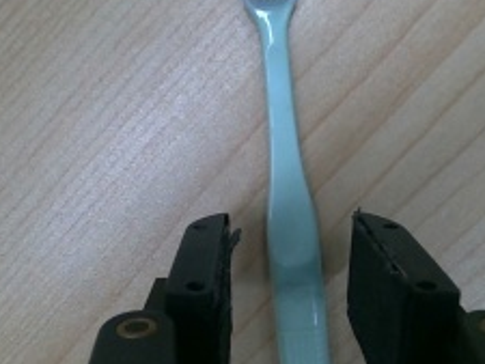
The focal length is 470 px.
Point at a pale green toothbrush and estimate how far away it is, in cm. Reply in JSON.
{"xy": [294, 235], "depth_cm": 11.3}
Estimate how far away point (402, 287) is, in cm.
7.2
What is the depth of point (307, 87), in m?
0.109
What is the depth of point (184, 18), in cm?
10.8
